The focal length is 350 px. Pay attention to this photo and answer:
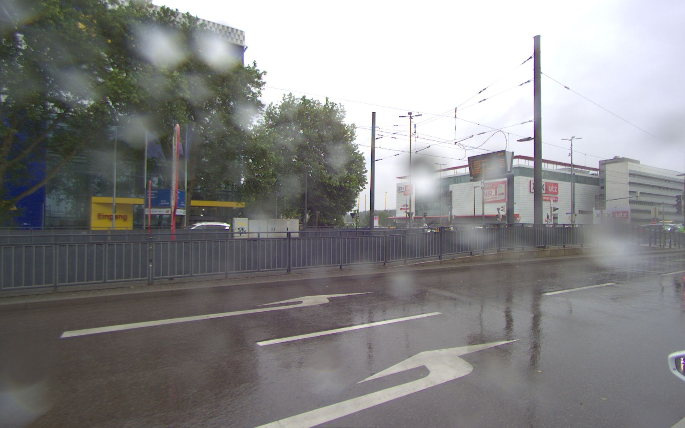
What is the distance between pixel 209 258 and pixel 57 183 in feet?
166

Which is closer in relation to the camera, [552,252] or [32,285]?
[32,285]

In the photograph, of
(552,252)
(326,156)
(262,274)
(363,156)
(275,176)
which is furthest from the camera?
(363,156)

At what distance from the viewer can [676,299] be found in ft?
22.0

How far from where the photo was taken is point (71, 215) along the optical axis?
45.4m

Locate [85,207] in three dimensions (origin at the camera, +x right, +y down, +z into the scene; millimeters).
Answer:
(-34191, -1153, 46183)

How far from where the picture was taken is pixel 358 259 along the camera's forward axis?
917 cm

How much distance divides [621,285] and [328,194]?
109 ft

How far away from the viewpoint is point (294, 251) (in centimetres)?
835

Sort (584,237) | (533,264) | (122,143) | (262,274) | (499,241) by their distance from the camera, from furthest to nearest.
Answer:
(122,143), (584,237), (499,241), (533,264), (262,274)

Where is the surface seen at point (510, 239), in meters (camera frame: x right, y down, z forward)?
(5.95, 0.78, 12.70)

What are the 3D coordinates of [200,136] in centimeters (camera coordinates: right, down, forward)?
(-1493, -792, 3619)

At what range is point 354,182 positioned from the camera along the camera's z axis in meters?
39.9

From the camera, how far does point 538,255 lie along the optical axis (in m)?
13.1

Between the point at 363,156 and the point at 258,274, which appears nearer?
the point at 258,274

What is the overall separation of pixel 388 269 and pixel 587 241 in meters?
12.6

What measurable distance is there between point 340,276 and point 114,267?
4.53 m

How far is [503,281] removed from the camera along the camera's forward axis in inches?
491

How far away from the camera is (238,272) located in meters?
7.77

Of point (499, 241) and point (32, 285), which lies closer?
point (32, 285)

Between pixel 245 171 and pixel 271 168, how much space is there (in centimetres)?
265

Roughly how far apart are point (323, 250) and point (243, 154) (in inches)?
1188

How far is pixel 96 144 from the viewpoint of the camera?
103 ft
